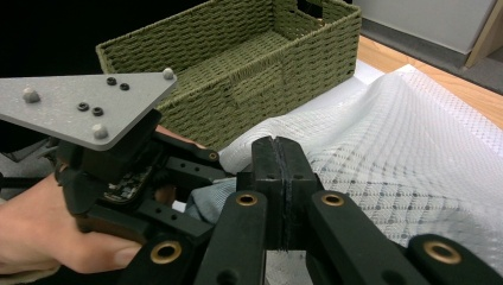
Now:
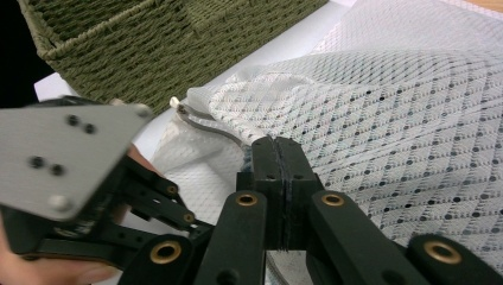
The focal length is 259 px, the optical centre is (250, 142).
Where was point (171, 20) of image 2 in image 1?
[220, 97]
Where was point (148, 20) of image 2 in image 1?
[202, 98]
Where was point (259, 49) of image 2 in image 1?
[286, 114]
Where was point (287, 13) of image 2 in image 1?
[314, 87]
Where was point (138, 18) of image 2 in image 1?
[195, 97]
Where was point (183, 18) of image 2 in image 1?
[229, 95]
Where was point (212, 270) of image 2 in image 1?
on the gripper
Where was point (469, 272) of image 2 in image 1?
on the gripper
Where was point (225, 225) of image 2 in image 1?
on the gripper
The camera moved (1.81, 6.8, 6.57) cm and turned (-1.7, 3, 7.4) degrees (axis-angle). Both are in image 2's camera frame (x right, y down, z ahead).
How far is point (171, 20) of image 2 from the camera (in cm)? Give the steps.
In image 1: (220, 97)
Lens distortion: small
With the camera's turn undone = (220, 97) rotated by (1.7, -3, -7.4) degrees = (200, 94)
Parallax in y = 94 - 20 = 74 px
Pixels from centre = 94 - 142 = -48 px
Depth = (focal length * move down - pixels from centre * move ahead) / parallax = (259 * 6.8 - (-48) * 6.57) / 74 = (1761.2 - (-315.36)) / 74 = 2076.56 / 74 = 28.1 cm
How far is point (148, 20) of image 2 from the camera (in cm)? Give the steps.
In image 1: (202, 98)
Lens distortion: small
With the camera's turn undone = (202, 98) rotated by (1.7, -3, -7.4) degrees = (182, 97)
Parallax in y = 97 - 20 = 77 px
Pixels from centre = 97 - 142 = -45 px
Depth = (focal length * move down - pixels from centre * move ahead) / parallax = (259 * 6.8 - (-45) * 6.57) / 77 = (1761.2 - (-295.65)) / 77 = 2056.85 / 77 = 26.7 cm
